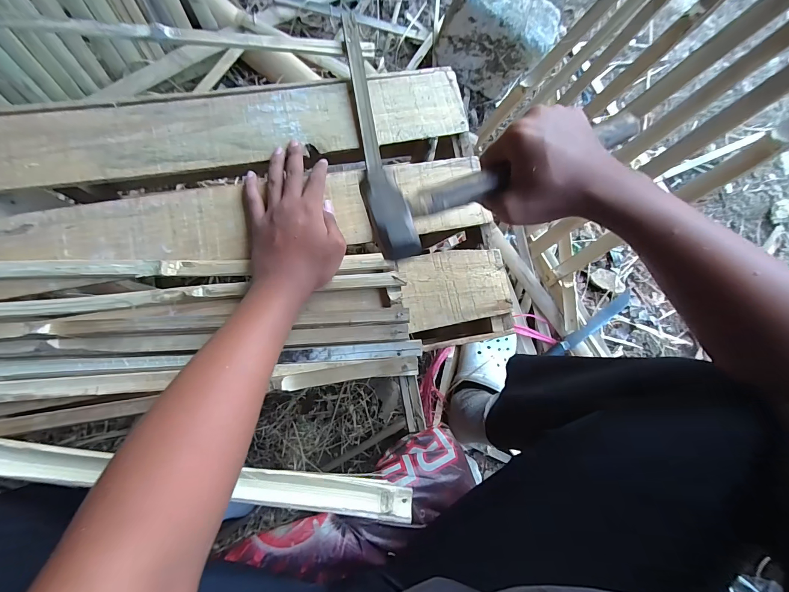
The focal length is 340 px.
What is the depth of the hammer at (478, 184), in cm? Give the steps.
Edges: (361, 197), (640, 126)
Physical size across the view ≈ 25.7 cm
Size in the image = √((640 − 361)² + (197 − 126)²) = 288 px
Distance from the camera = focal length × physical size ÷ size in the image = 340 × 25.7 ÷ 288 = 30.3 cm
